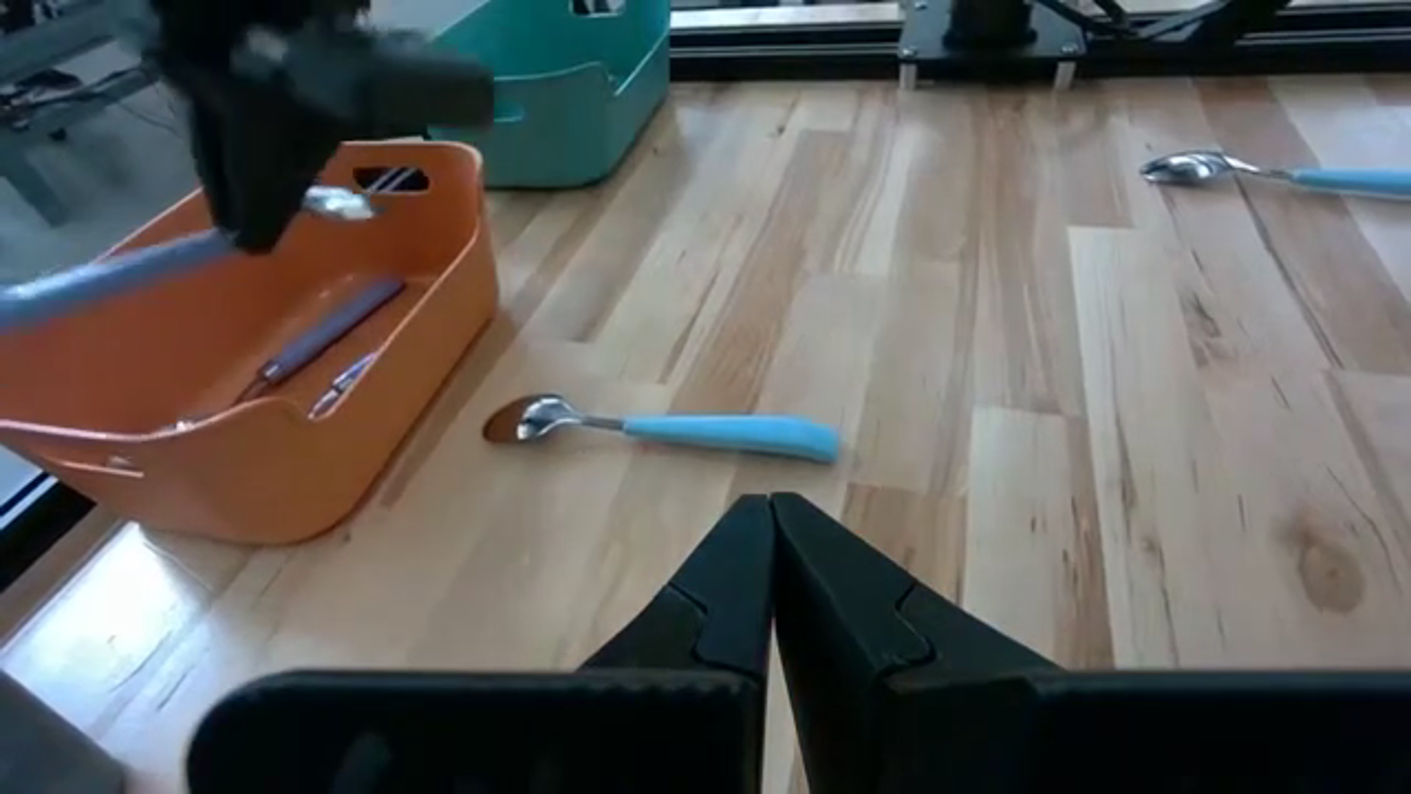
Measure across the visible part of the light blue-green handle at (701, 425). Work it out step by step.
Physical size ≈ 8.9 cm
Edges: (627, 416), (839, 443)
Size in pixels = √((839 − 627)² + (443 − 416)²) = 214 px
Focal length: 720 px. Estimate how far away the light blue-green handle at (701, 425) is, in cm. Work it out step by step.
Distance from the camera = focal length × physical size ÷ size in pixels = 720 × 8.9 ÷ 214 = 29.9 cm
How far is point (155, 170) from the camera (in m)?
2.86
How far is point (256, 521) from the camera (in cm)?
26.4
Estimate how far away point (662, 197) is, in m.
0.45
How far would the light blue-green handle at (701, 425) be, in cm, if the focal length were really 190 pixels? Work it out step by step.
Distance from the camera = focal length × physical size ÷ size in pixels = 190 × 8.9 ÷ 214 = 7.9 cm
